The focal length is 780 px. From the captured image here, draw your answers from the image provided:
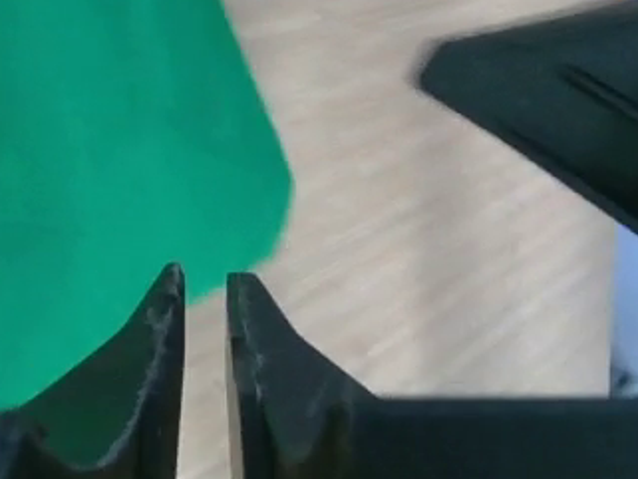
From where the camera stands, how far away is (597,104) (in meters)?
0.20

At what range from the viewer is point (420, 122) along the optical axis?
0.46 metres

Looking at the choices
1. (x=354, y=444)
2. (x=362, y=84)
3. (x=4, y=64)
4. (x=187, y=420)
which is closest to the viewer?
(x=354, y=444)

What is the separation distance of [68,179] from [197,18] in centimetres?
8.8

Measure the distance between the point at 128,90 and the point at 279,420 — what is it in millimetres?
231

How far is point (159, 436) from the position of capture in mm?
68

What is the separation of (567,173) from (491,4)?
30.6cm

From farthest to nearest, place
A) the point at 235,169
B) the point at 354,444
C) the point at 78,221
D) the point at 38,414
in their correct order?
the point at 235,169 → the point at 78,221 → the point at 38,414 → the point at 354,444

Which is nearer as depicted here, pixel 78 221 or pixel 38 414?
pixel 38 414

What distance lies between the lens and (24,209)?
26.0 centimetres

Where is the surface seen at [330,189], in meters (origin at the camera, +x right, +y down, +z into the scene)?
(0.005, -0.027, 0.415)

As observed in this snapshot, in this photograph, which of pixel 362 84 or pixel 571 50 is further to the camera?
pixel 362 84

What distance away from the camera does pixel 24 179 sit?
258 mm

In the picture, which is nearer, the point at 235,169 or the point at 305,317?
the point at 235,169

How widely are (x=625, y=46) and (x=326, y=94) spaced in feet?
0.71

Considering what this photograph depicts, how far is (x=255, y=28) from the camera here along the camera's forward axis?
1.148 feet

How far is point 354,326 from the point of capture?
458 millimetres

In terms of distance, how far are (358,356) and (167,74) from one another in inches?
9.04

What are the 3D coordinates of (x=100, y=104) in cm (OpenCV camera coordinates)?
(-8.0, -4.9, 27.5)

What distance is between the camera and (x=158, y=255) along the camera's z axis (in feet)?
1.01

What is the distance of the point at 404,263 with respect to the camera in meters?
0.48

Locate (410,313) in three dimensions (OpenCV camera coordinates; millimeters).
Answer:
(55, 44, 496)

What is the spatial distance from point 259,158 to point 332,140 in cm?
7.0
